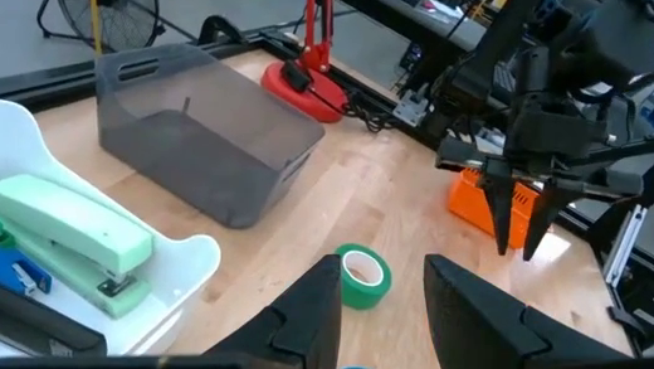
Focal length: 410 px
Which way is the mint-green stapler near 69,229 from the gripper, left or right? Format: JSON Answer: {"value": "left"}
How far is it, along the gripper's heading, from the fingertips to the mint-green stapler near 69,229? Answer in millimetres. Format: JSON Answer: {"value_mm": 132}
